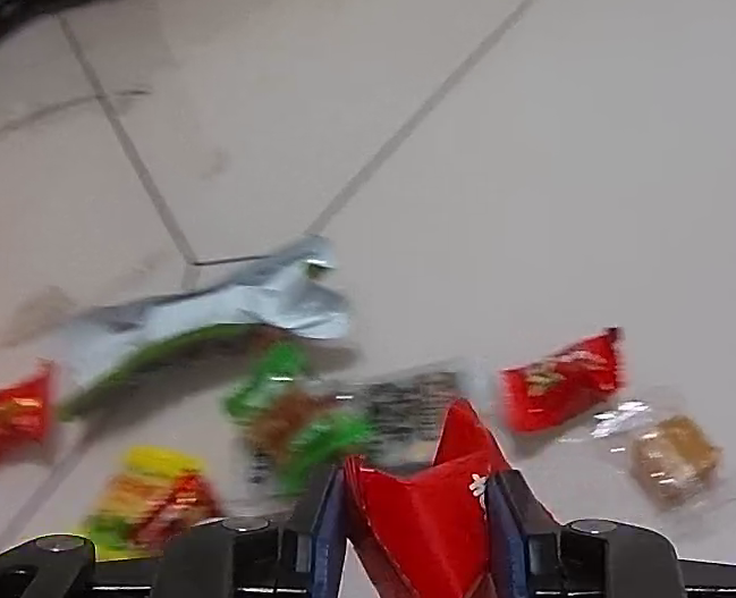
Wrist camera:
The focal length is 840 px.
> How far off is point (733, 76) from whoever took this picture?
The camera is 39.0cm from point (733, 76).
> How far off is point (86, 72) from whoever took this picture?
The camera is 53.5cm from point (86, 72).
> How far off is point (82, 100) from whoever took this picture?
The camera is 50.3cm from point (82, 100).
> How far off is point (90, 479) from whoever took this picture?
The camera is 28.9cm from point (90, 479).
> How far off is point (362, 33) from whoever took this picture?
The camera is 49.0cm from point (362, 33).
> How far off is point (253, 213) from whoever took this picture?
The camera is 38.1cm from point (253, 213).
